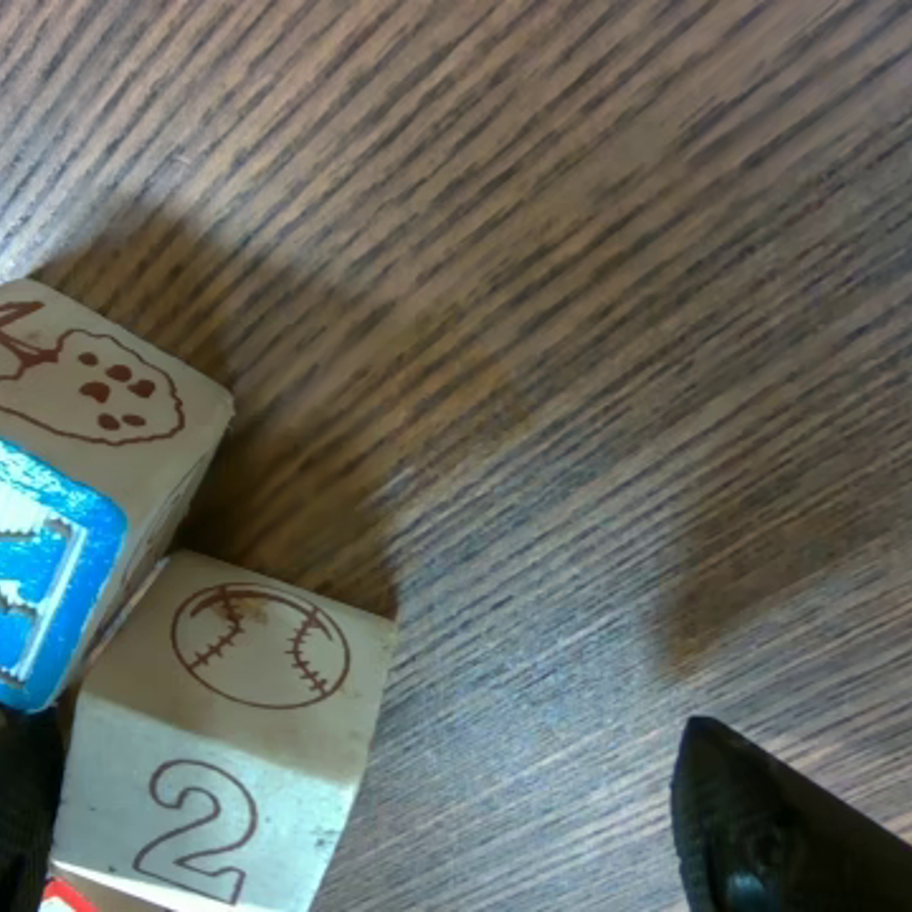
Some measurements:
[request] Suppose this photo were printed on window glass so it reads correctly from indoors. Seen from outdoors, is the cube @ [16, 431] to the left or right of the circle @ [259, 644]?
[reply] Right
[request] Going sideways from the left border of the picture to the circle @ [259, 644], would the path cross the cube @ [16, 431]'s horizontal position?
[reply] Yes
